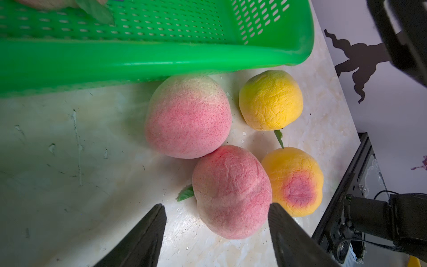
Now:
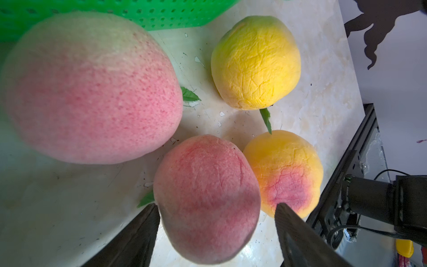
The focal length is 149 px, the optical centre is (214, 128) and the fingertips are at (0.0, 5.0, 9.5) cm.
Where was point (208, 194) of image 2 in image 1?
[238, 181]
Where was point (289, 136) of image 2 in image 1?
[297, 150]
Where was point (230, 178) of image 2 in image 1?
[251, 172]
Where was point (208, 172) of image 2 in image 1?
[236, 167]
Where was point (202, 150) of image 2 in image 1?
[230, 153]
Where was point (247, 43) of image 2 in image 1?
[268, 87]
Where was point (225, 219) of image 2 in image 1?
[249, 199]
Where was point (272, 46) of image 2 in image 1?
[284, 90]
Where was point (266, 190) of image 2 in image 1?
[282, 189]
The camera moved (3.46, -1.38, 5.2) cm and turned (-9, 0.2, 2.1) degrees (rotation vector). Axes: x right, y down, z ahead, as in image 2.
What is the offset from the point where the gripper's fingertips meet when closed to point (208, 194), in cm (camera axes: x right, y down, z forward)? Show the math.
Match in image 1: (238, 181)
Lens distortion: small
Corrected for the turn = (238, 181) rotated by (9, -0.2, -2.1) degrees = (238, 155)
Shift in y = 155 - 194 = -39 px
Pixels from centre = 155 - 128 = 27 px
Depth = (focal length × move down - pixels from centre × move ahead) / shift = (149 × (-1.38) - 27 × 5.2) / (-39) = (-205.62 - 140.4) / (-39) = -346.02 / (-39) = 8.9 cm
Right of the camera ≈ -0.4 cm
Down from the camera ≈ 3.7 cm
Offset = (right, down, depth) - fingertips = (-0.4, 3.7, 8.9) - (0.0, 5.0, 9.5) = (-0.4, -1.3, -0.6) cm
Between the fingers? maybe
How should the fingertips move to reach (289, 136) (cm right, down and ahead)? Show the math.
Match in image 1: (297, 150)
Lens distortion: small
Corrected for the turn = (297, 150) rotated by (9, -0.2, -2.1) degrees = (296, 123)
Shift in y = 123 - 136 = -13 px
Pixels from centre = 123 - 128 = -5 px
Depth = (focal length × move down - pixels from centre × move ahead) / shift = (149 × (-1.38) - (-5) × 5.2) / (-13) = (-205.62 - (-26)) / (-13) = -179.62 / (-13) = 13.8 cm
Right of the camera = (x - centre x) × depth / focal length = (289 - 214) × 13.8 / 149 = 6.9 cm
Down from the camera = (y - centre y) × depth / focal length = (136 - 128) × 13.8 / 149 = 0.7 cm
Offset = (right, down, depth) - fingertips = (6.9, 0.7, 13.8) - (0.0, 5.0, 9.5) = (6.9, -4.3, 4.3) cm
Between the fingers? no
